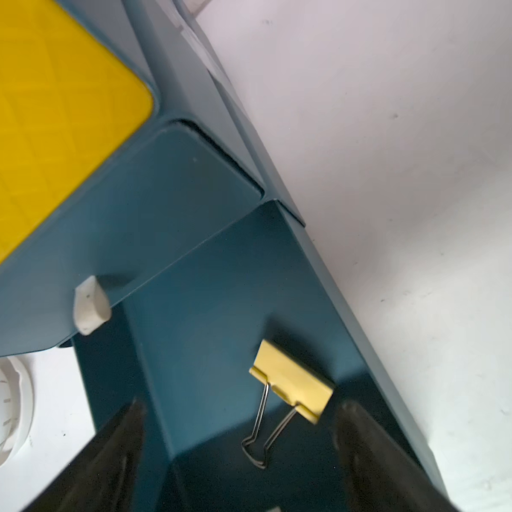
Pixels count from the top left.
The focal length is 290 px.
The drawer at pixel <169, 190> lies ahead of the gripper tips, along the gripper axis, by 41 mm.
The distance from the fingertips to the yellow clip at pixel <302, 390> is 99 mm.
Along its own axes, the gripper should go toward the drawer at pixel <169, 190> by 26 mm to the left and 60 mm up.
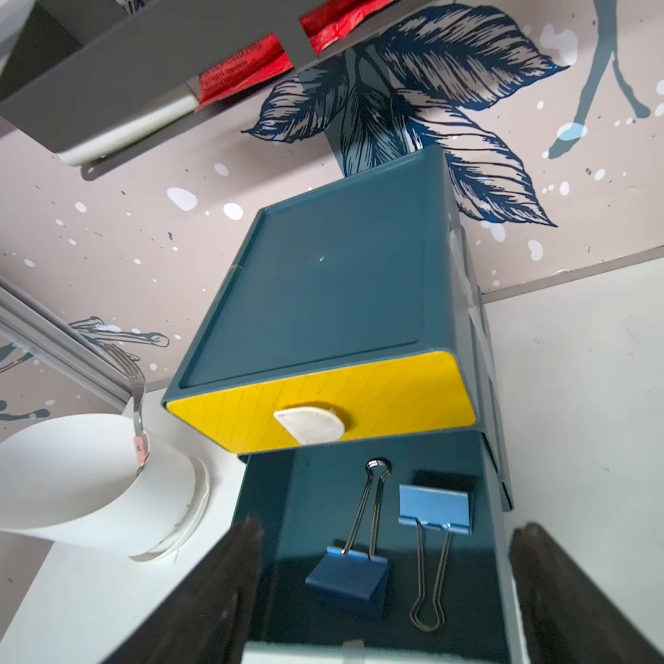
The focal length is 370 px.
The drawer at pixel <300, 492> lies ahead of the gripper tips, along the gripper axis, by 166 mm.
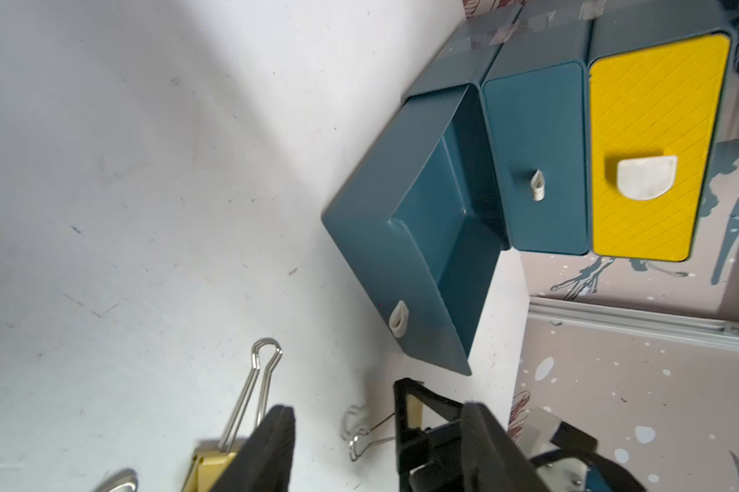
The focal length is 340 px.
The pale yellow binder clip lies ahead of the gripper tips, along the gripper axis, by 39 mm.
